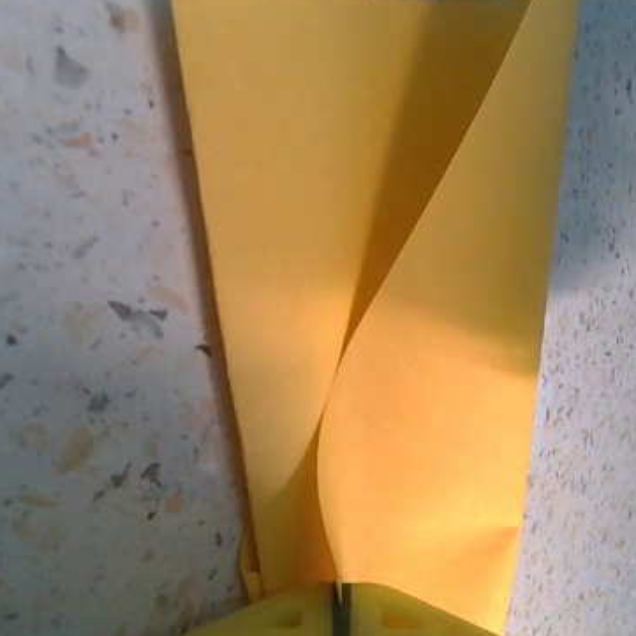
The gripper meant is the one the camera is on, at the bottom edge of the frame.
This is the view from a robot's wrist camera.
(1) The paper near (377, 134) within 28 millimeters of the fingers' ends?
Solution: no
